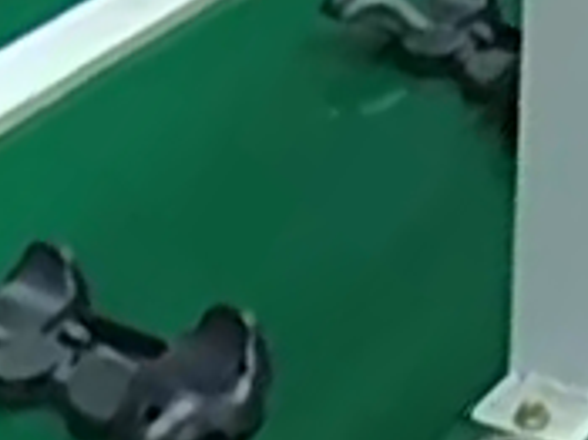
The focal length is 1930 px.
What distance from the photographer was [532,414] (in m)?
0.67

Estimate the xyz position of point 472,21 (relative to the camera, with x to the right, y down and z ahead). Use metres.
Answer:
(0.089, -0.100, 0.990)

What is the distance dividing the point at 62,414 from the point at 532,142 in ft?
0.65

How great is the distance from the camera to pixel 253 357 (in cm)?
70.5

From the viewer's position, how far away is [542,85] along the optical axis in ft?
2.16

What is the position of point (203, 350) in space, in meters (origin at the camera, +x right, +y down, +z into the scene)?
(-0.033, 0.048, 0.709)

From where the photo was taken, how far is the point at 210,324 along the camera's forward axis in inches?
28.29

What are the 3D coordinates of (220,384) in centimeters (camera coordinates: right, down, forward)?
(-2.7, 6.0, 70.0)

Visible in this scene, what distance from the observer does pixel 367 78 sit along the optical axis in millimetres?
1027

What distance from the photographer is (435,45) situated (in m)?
0.97

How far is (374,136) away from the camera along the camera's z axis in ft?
3.36

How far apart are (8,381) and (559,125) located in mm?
222

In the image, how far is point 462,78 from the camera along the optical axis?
0.95 m

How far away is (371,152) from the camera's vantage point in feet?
3.38
